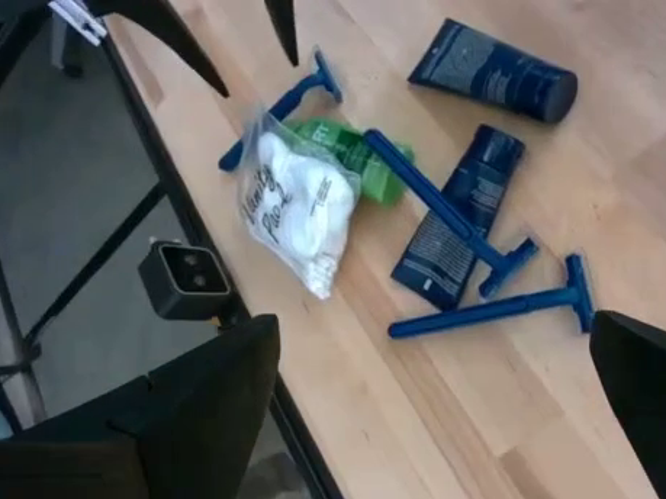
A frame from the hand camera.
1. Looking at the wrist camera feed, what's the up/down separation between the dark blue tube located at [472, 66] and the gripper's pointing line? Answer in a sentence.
To bring the jaws onto the dark blue tube located at [472, 66] vertically in the wrist view, the gripper should travel 65 mm up.
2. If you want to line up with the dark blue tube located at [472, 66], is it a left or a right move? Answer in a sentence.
Compared with the jaws, the dark blue tube located at [472, 66] is off to the right.
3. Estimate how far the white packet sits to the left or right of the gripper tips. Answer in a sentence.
Relative to the jaws, the side-to-side position of the white packet is 72 mm left.
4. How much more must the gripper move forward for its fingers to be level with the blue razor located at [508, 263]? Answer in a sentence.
Measured along the approach axis, the fingertips are short of the blue razor located at [508, 263] by 135 mm.
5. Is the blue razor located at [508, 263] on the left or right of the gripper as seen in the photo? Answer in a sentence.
From the hand's current position, the blue razor located at [508, 263] is to the right.
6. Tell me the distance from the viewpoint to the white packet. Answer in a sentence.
The white packet appears at a camera distance of 278 mm.
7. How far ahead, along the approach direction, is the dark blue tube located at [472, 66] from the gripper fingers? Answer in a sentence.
Along the gripper's pointing direction, the dark blue tube located at [472, 66] lies ahead of the fingertips by 192 mm.
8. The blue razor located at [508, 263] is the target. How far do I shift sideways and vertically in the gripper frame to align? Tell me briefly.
It's 45 mm right and 33 mm down.
